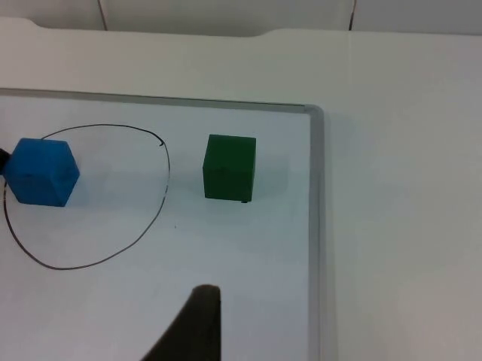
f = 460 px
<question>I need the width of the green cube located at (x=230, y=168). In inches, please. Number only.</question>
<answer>2.0</answer>
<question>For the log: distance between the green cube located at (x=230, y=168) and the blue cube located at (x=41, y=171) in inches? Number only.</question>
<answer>7.1</answer>
